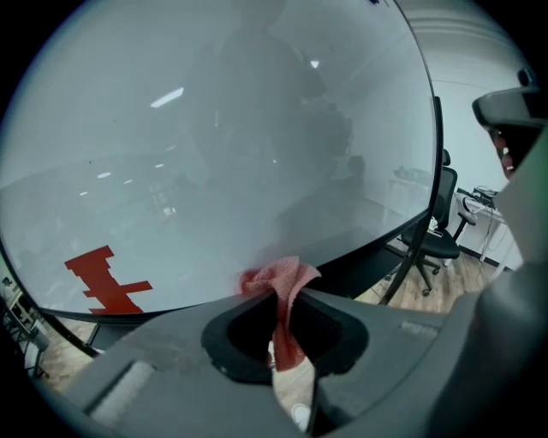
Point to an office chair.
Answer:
(442, 246)

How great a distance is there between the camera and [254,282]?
0.109 metres

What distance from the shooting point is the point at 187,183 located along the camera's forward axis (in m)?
0.075

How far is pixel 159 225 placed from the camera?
3.00 inches

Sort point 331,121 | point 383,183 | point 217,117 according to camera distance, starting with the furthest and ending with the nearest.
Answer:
point 383,183
point 331,121
point 217,117

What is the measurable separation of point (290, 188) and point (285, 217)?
0.024 m

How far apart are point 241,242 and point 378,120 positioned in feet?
0.641

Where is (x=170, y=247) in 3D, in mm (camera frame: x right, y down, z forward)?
(-83, 20, 84)

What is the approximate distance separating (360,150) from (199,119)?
0.468 ft

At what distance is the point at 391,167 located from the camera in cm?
13.2

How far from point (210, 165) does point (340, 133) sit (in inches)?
4.34

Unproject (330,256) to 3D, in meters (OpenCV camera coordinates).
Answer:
(0.065, 0.041, 0.145)

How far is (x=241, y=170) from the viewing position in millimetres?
84

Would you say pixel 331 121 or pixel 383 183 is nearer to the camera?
pixel 331 121

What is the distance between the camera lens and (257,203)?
0.095 metres

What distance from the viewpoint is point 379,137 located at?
0.110 m

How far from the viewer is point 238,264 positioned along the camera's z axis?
0.109 m

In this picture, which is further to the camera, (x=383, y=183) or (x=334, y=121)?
(x=383, y=183)

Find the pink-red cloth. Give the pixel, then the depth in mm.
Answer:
[278, 281], 98 mm
